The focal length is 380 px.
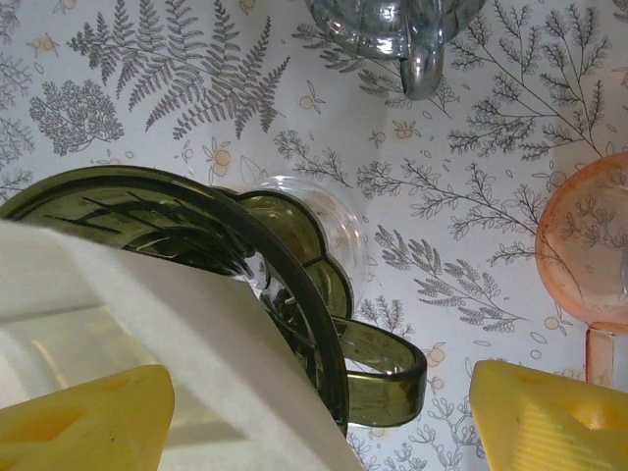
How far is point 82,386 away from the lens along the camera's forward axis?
0.256 feet

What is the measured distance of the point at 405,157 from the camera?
0.787ft

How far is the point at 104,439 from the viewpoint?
0.215 feet

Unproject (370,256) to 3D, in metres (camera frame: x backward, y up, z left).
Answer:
(-0.252, -0.014, -0.035)

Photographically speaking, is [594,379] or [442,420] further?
[442,420]

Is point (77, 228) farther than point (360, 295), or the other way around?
point (360, 295)

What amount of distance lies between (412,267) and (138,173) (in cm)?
19.5

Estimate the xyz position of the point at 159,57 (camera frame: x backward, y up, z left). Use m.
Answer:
(-0.256, 0.120, 0.106)

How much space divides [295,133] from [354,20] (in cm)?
7.6

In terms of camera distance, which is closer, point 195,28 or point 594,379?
point 594,379

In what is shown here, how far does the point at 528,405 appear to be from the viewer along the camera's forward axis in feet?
0.230

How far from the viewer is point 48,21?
0.871ft

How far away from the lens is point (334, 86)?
0.790 ft

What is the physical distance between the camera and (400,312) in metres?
0.253

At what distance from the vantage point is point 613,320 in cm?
22.4

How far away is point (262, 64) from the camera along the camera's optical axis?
0.807 ft

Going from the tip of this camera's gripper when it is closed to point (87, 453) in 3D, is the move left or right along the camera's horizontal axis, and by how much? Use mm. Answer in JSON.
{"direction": "left", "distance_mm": 38}

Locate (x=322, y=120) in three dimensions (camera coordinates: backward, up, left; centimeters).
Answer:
(-24.5, 7.3, -0.3)

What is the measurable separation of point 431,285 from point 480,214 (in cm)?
5.4

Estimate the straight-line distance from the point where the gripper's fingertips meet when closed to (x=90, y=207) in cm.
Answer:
7.2

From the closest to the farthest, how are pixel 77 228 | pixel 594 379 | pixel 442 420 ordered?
pixel 77 228, pixel 594 379, pixel 442 420

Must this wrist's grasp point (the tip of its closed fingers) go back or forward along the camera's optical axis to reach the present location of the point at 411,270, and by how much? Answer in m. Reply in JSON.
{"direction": "forward", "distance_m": 0.155}

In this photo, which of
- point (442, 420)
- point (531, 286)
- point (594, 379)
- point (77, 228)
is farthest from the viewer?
point (442, 420)

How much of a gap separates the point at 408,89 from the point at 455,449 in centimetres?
23.6

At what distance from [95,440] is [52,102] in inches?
11.47

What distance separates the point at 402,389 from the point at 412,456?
21.2 centimetres

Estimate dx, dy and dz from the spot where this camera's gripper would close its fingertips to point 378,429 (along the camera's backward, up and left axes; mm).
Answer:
(-174, -101, -42)
